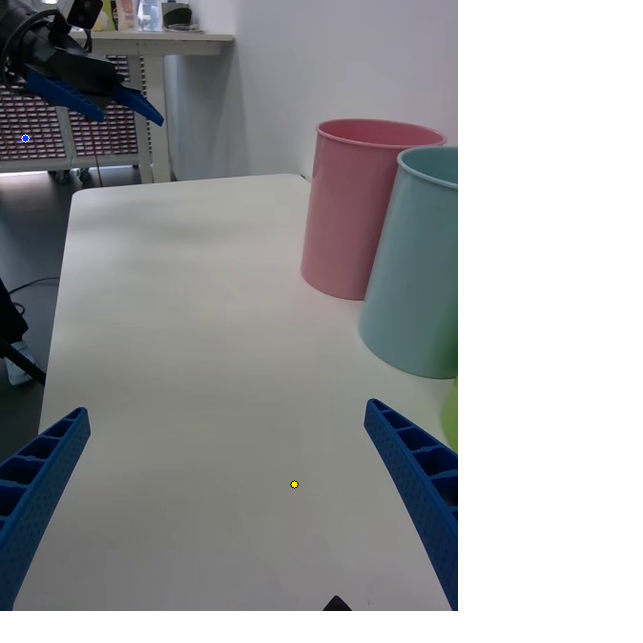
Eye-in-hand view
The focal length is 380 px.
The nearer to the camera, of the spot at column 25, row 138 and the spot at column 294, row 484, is the spot at column 294, row 484.
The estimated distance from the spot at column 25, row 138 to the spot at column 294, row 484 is 386 cm.
